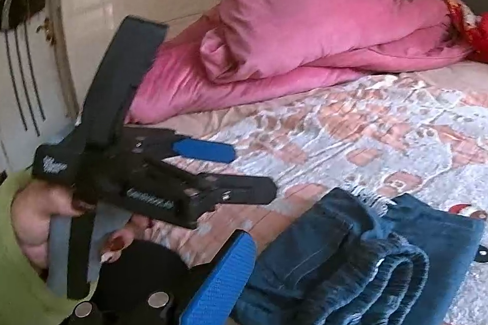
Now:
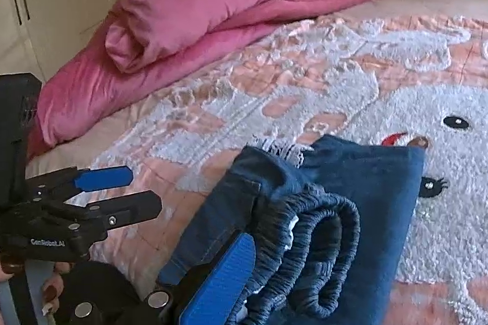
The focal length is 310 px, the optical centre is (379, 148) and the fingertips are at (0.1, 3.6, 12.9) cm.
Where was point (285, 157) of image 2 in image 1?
[370, 205]
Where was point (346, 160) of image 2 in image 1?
[421, 220]
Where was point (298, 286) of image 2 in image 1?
[371, 310]
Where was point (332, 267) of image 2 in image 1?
[400, 301]
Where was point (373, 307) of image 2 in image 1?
out of view
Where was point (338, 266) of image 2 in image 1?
[405, 301]
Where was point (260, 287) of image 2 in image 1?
[344, 305]
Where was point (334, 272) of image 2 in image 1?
[401, 305]
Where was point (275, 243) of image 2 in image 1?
[363, 273]
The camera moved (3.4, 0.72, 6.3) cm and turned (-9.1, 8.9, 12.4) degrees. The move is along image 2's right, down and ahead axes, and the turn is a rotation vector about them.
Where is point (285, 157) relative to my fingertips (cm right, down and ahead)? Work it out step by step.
Same point in image 1: (370, 205)
Lens distortion: too large to triangulate
Depth ≈ 28.1 cm
Right of the camera ≈ -8.8 cm
Down from the camera ≈ 0.8 cm
From the fingertips = (right, down, depth) − fingertips = (-8.8, 0.8, 28.1) − (0.1, 3.6, 12.9) = (-8.9, -2.8, 15.2) cm
Between the fingers? no
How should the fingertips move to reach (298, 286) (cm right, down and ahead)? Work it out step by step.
Same point in image 1: (371, 310)
Lens distortion: too large to triangulate
Depth ≈ 17.5 cm
Right of the camera ≈ -5.0 cm
Down from the camera ≈ 8.6 cm
From the fingertips = (right, down, depth) − fingertips = (-5.0, 8.6, 17.5) − (0.1, 3.6, 12.9) = (-5.1, 5.0, 4.6) cm
Between the fingers? no
